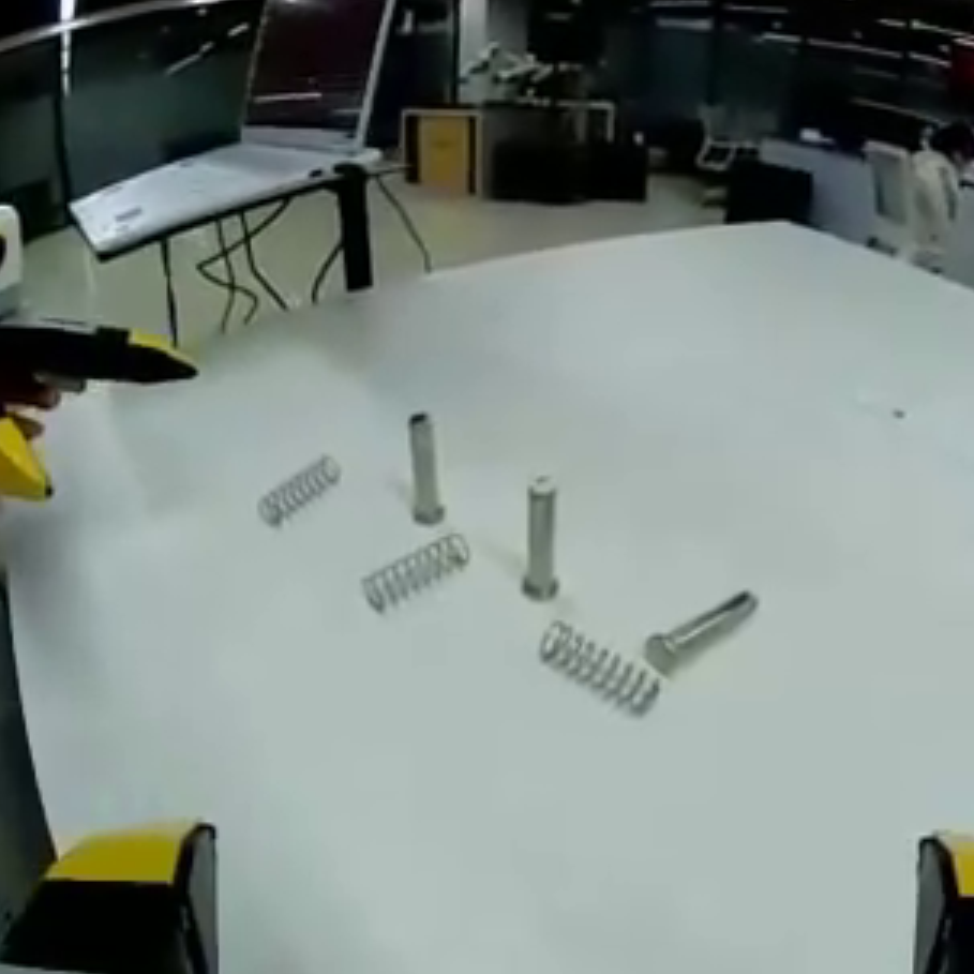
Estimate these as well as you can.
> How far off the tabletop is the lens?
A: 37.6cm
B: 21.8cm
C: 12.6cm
B
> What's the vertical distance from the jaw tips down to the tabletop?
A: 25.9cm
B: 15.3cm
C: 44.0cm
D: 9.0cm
D
